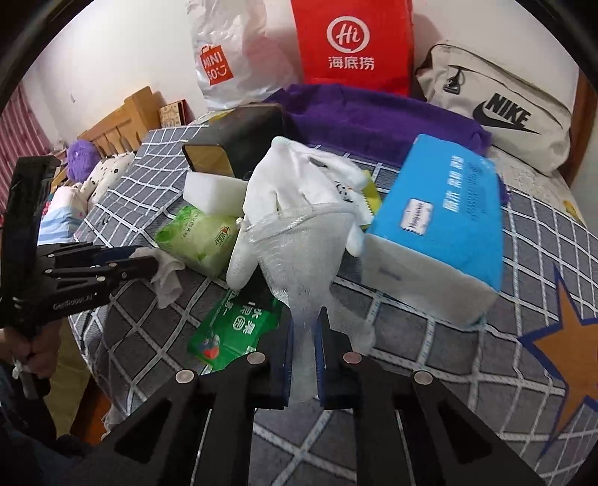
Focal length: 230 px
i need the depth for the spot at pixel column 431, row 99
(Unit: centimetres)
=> 32.2
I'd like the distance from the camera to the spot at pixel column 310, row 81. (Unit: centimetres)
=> 40.9
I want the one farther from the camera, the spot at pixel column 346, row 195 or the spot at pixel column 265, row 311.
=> spot at pixel column 346, row 195
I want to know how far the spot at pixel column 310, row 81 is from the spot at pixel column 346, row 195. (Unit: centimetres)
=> 40.9
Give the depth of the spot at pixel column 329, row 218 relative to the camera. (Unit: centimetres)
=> 14.1
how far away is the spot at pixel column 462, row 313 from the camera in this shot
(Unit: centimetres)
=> 11.7
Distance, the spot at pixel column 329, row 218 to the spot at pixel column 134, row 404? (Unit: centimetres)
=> 20.5
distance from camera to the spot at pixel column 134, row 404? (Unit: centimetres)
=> 11.3
